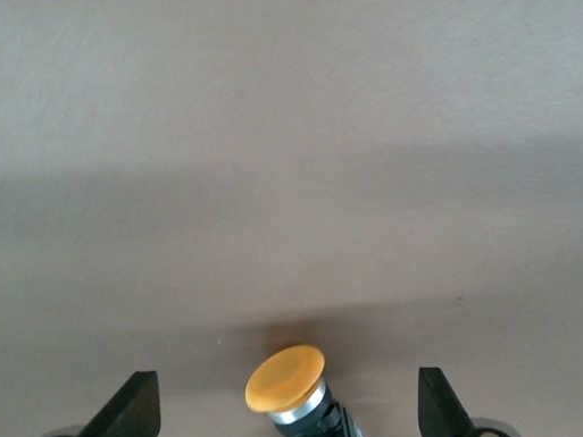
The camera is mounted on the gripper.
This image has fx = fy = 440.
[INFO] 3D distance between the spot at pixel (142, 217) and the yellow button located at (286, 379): 9.7 centimetres
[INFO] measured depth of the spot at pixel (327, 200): 20.1 centimetres
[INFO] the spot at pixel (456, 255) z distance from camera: 20.7 centimetres
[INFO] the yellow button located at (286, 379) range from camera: 19.6 centimetres
